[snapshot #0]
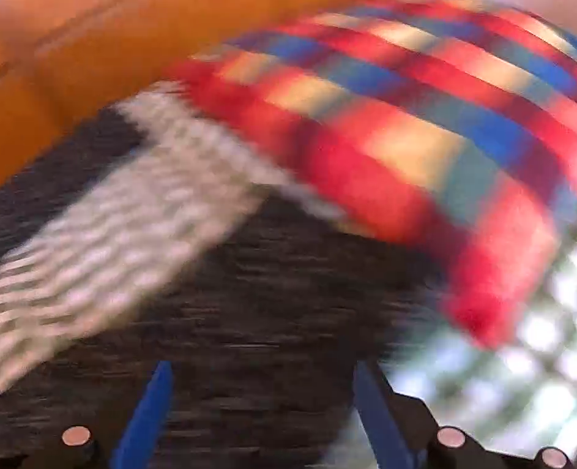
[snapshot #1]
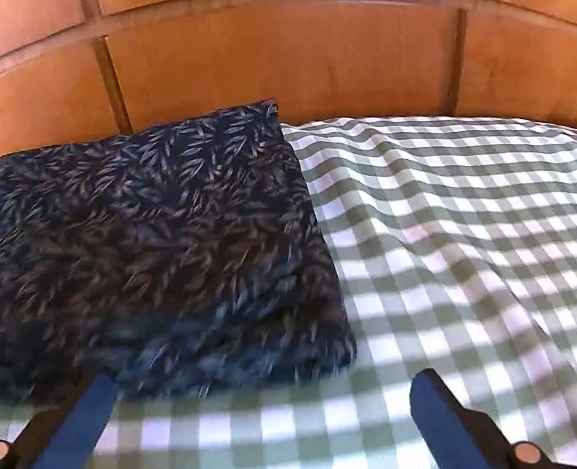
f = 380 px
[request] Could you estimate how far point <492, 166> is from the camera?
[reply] Close to 34.0 cm.
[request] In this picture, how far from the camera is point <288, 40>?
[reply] Roughly 39.3 cm.
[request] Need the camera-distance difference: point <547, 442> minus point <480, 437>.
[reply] Around 7.0 cm, I think.
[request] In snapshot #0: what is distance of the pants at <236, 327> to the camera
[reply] Roughly 20.5 cm from the viewpoint.
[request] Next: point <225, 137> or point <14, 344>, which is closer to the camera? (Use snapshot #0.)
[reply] Point <14, 344> is in front.
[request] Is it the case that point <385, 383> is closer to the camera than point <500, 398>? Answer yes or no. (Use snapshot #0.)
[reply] Yes.
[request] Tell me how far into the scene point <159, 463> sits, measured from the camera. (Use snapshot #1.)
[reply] Close to 14.8 cm.
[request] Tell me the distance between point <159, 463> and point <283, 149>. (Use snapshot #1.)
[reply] ~20.3 cm
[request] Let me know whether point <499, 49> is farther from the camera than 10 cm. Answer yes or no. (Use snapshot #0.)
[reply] Yes.
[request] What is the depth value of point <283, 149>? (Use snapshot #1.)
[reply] 25.1 cm.
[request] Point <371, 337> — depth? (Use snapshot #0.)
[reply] I'd estimate 18.4 cm.
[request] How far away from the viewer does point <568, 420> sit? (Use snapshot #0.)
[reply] Roughly 13.2 cm from the viewpoint.
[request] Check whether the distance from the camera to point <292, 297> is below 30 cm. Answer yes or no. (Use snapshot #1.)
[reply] Yes.
